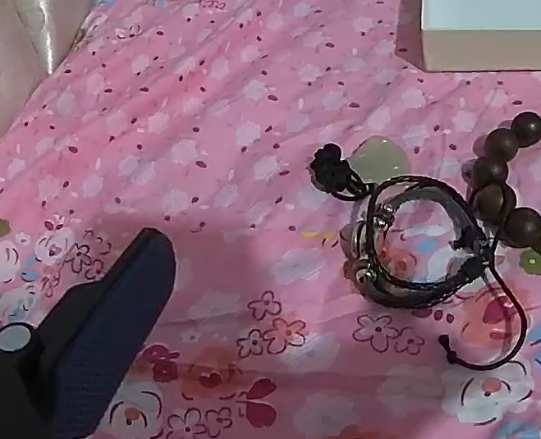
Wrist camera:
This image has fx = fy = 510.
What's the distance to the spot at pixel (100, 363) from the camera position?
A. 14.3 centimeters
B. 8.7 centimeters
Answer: B
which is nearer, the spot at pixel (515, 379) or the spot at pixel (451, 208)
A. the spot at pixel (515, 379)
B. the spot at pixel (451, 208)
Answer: A
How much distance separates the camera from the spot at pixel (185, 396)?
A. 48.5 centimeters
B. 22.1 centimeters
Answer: B
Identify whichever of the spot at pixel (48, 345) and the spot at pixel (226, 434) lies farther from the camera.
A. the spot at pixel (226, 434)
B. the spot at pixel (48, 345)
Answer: A
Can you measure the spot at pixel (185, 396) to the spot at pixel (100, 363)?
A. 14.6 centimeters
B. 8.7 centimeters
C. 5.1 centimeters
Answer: A
